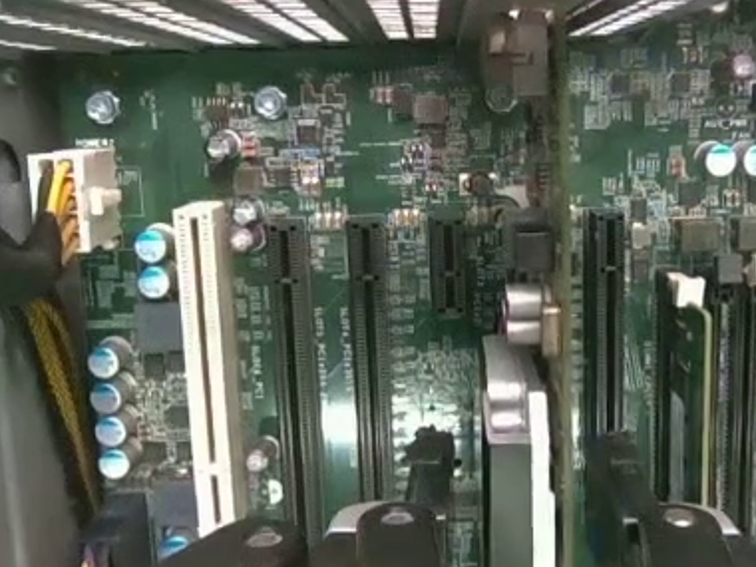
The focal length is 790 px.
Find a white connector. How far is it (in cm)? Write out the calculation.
Pixel: (94, 178)
Edge pixels: (69, 149), (83, 253)
Size in pixels = sqrt((83 - 69)**2 + (253 - 149)**2) = 105 px
Physical size ~ 2.4 cm
Depth = focal length * physical size / size in pixels = 790 * 2.4 / 105 = 18.1 cm
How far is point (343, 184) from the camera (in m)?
0.203
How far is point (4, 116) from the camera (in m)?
0.181
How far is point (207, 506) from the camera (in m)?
0.197
